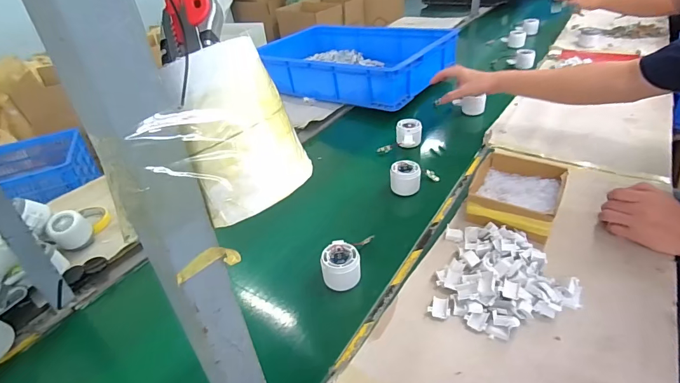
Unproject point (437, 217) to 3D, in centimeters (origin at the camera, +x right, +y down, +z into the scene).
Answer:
(17.9, 4.8, 71.8)

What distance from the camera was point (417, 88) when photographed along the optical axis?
115.1 centimetres

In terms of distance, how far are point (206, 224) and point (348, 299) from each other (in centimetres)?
45.4

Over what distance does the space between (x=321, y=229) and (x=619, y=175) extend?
0.60 meters

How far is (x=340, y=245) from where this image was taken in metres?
0.61

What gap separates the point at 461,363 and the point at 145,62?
46.8cm

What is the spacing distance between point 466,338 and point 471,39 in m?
1.86

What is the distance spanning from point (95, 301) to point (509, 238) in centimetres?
66.8

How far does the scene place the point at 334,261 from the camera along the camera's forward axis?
0.58m

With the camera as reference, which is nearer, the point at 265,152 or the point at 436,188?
the point at 265,152

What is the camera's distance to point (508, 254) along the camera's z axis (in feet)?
1.88

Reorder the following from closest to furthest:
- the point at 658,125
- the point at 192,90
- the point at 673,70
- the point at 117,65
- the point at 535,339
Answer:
the point at 117,65
the point at 192,90
the point at 535,339
the point at 673,70
the point at 658,125

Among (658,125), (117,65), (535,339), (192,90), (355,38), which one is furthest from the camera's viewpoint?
(355,38)

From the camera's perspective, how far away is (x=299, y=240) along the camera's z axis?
71.1 cm

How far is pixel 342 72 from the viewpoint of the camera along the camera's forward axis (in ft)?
3.63

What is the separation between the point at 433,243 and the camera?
647 millimetres

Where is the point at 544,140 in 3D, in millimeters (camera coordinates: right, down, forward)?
(470, -118, 900)

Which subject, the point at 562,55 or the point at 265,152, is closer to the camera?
the point at 265,152

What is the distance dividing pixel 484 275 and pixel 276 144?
1.416 ft

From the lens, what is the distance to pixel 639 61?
0.79m

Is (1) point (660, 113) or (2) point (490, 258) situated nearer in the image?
(2) point (490, 258)

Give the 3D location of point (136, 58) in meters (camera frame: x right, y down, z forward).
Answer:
(-0.085, -0.056, 0.164)

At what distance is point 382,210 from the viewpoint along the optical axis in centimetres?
77.2
